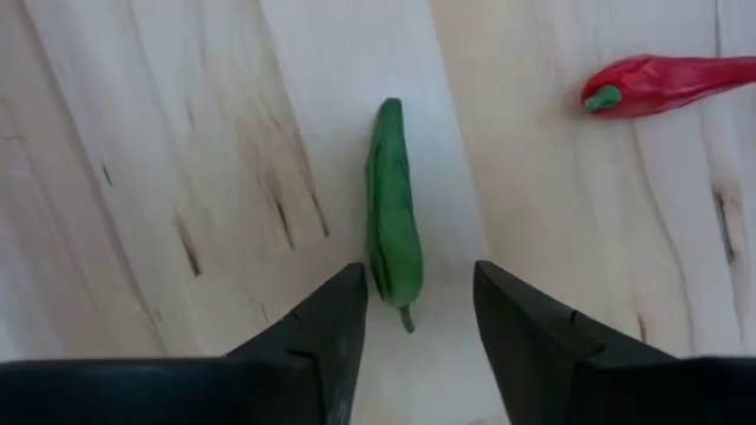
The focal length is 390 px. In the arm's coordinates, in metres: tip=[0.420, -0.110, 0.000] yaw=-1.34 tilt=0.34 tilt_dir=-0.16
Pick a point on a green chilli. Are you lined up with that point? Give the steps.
Green chilli: at (396, 241)
Where the gripper would land: (419, 280)
Offset right in the image ≈ -0.009 m
Offset up in the image ≈ 0.012 m
Image right, in the arm's axes = (cos(yaw), sin(yaw)) = (cos(-1.34), sin(-1.34)) = (0.229, -0.973)
Image up, in the arm's axes = (-sin(yaw), cos(yaw)) = (0.973, 0.229)
Move = offset right * image right + offset up * image up = -0.009 * (0.229, -0.973) + 0.012 * (0.973, 0.229) = (0.010, 0.012) m
Goal = tip + move = (0.420, -0.110) + (0.010, 0.012) = (0.430, -0.098) m
Distance to move = sqrt(0.010^2 + 0.012^2) = 0.016 m
Lined up (within 0.02 m)? 0.016 < 0.02, so yes
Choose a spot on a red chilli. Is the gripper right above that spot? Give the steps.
Red chilli: at (667, 80)
Where the gripper would land: (419, 280)
Offset right in the image ≈ 0.068 m
Offset up in the image ≈ 0.056 m
Image right, in the arm's axes = (cos(yaw), sin(yaw)) = (cos(-1.34), sin(-1.34)) = (0.229, -0.973)
Image up, in the arm's axes = (-sin(yaw), cos(yaw)) = (0.973, 0.229)
Move = offset right * image right + offset up * image up = 0.068 * (0.229, -0.973) + 0.056 * (0.973, 0.229) = (0.070, -0.053) m
Goal = tip + move = (0.420, -0.110) + (0.070, -0.053) = (0.490, -0.163) m
Distance to move = sqrt(0.070^2 + (-0.053)^2) = 0.088 m
Lined up (within 0.02 m)? 0.088 >= 0.02, so no
